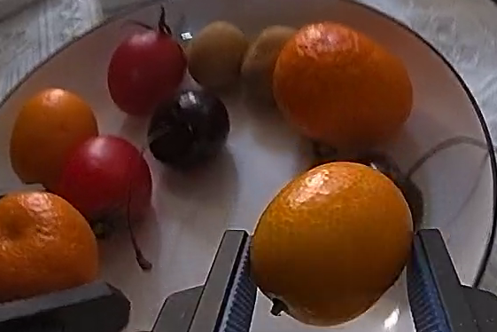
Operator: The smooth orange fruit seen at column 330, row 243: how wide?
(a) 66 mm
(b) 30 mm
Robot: (b) 30 mm
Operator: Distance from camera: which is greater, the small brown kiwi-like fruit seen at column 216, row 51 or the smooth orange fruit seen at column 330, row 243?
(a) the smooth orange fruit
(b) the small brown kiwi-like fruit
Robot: (b) the small brown kiwi-like fruit
